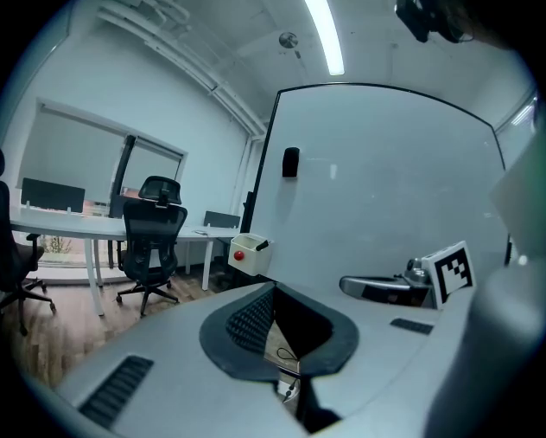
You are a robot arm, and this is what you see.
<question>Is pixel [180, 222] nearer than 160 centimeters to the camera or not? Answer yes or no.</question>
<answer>yes</answer>
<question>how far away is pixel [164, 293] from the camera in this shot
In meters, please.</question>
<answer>0.987 meters</answer>
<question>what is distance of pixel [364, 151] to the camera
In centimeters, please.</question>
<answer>35.2 centimeters</answer>
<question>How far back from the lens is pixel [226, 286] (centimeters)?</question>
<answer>170.0 centimeters</answer>
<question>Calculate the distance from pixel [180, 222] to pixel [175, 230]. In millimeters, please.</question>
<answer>86 millimeters</answer>
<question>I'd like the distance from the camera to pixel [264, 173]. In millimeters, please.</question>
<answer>505 millimeters</answer>
